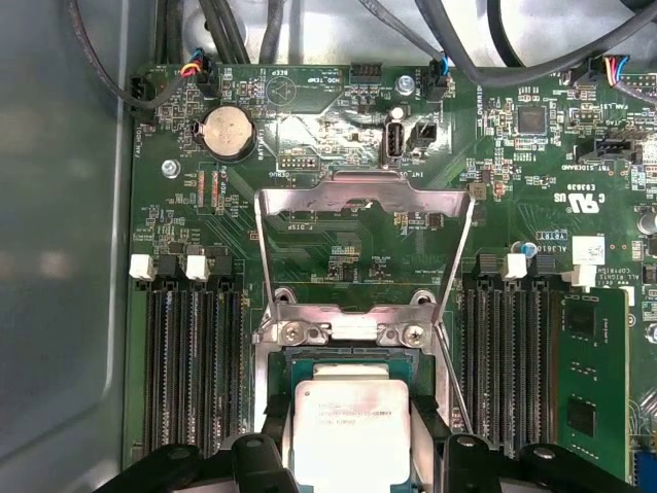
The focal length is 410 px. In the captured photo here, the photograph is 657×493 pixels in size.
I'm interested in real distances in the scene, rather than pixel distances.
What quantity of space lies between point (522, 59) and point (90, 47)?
6.74 inches

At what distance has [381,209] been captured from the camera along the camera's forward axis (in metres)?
0.163

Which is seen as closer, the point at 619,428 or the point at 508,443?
the point at 619,428

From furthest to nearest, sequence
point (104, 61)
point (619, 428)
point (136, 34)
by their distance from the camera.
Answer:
point (136, 34) → point (104, 61) → point (619, 428)

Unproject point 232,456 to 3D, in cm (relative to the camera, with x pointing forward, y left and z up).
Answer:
(10.3, 2.5, -5.3)

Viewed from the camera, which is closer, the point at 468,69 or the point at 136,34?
the point at 468,69

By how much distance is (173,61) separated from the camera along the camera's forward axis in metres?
0.182

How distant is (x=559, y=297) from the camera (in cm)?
15.3

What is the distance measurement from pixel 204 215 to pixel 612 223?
0.538 ft

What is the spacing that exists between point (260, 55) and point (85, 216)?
3.97 inches

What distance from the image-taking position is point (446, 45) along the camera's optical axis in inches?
5.36

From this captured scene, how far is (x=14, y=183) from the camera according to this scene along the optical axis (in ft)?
0.351

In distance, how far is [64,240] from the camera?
0.420 ft

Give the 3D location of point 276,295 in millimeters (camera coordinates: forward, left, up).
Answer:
(162, 21, -20)

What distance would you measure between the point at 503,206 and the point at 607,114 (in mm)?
58

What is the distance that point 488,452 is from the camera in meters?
0.102

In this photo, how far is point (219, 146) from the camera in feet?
0.525
